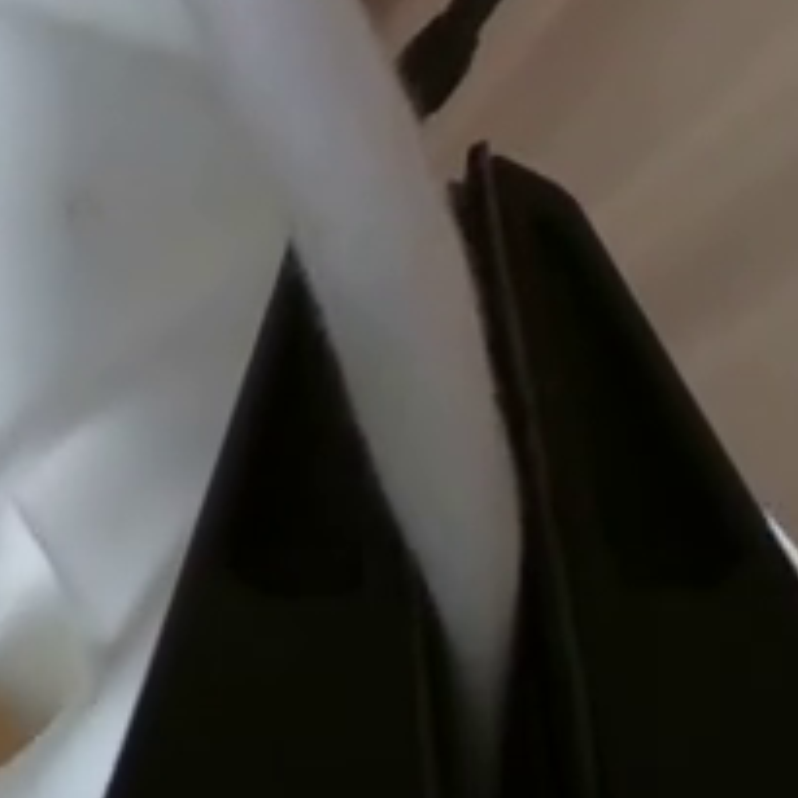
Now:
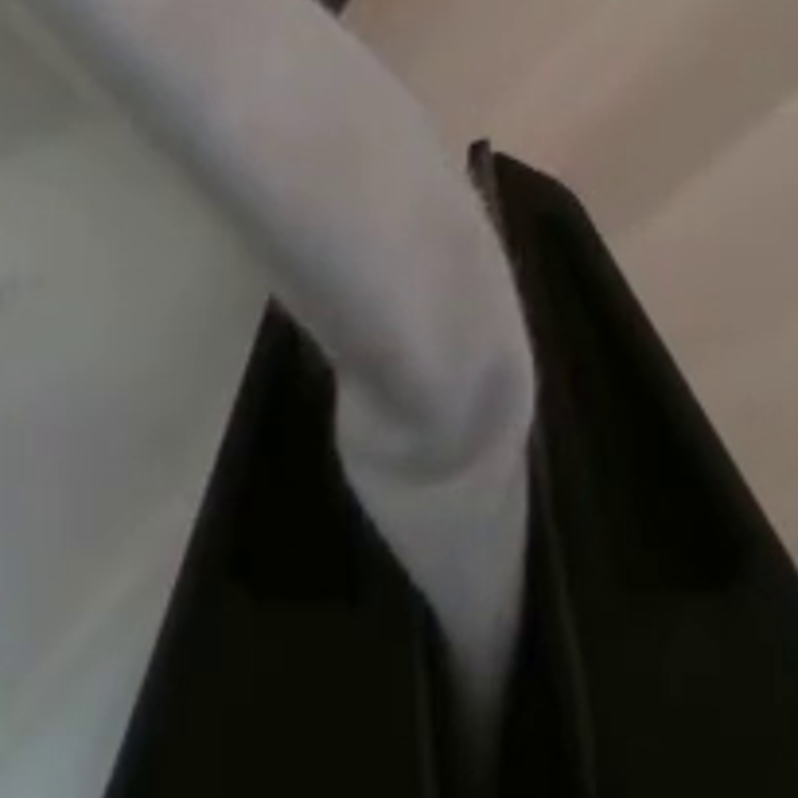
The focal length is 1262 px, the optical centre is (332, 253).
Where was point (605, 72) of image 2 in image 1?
out of view
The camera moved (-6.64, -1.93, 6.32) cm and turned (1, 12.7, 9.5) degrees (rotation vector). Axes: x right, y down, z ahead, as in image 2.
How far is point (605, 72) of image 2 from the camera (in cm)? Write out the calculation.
Same point in image 1: out of view, so can't triangulate
Depth by eye ≈ 91.5 cm
